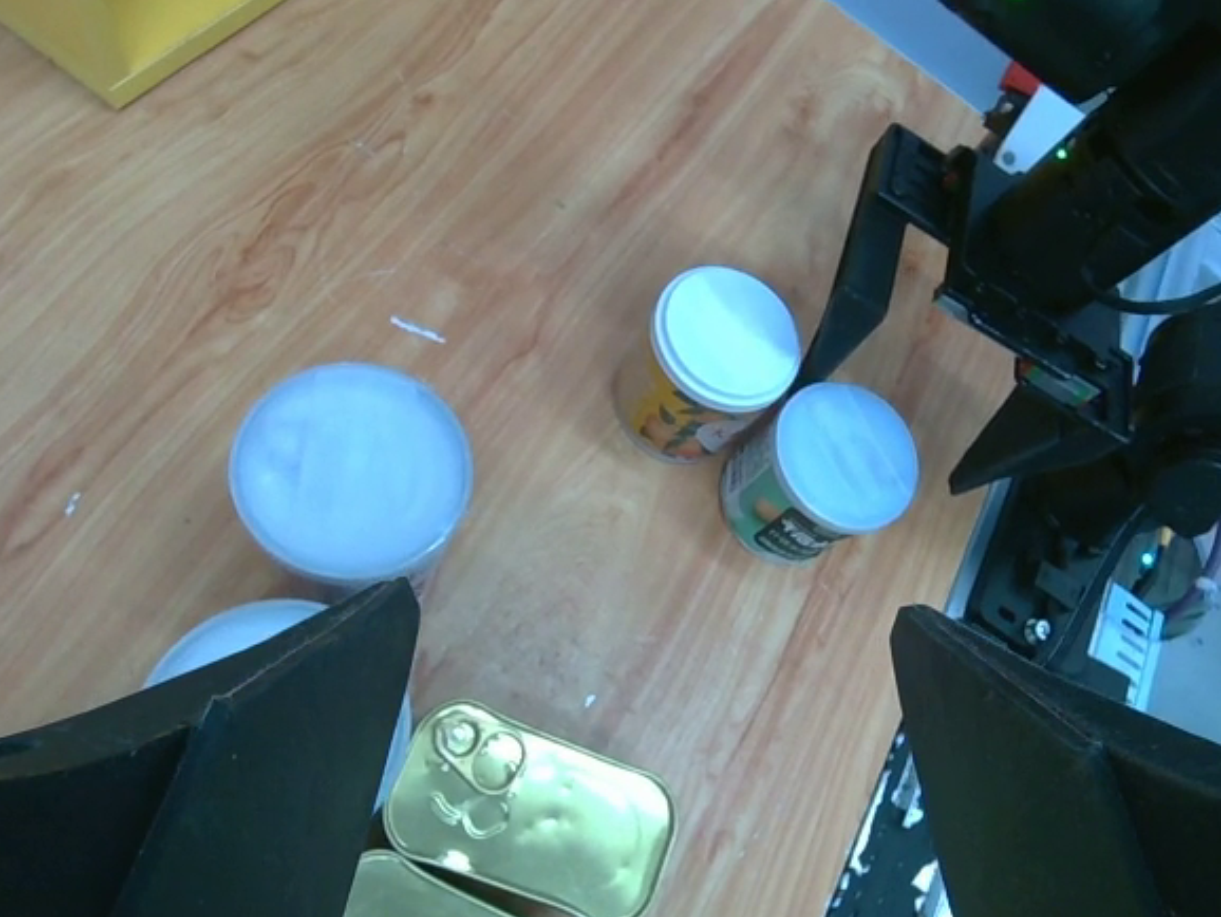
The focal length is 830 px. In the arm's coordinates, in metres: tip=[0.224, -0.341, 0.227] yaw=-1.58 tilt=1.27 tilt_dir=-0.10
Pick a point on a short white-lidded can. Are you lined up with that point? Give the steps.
Short white-lidded can: at (827, 474)
Going straight down, the gripper lands at: (523, 720)
Gap right in the image ≈ 0.114 m
Gap up in the image ≈ 0.105 m
Image right, in the arm's axes = (cos(yaw), sin(yaw)) = (cos(-1.58), sin(-1.58)) = (-0.009, -1.000)
Image up, in the arm's axes = (-sin(yaw), cos(yaw)) = (1.000, -0.009)
Move = gap right * image right + gap up * image up = 0.114 * (-0.009, -1.000) + 0.105 * (1.000, -0.009) = (0.104, -0.115) m
Target = tip + move = (0.224, -0.341) + (0.104, -0.115) = (0.328, -0.456) m
Distance to move = sqrt(0.104^2 + (-0.115)^2) = 0.155 m
Lined up (within 0.02 m)? 0.155 >= 0.02, so no
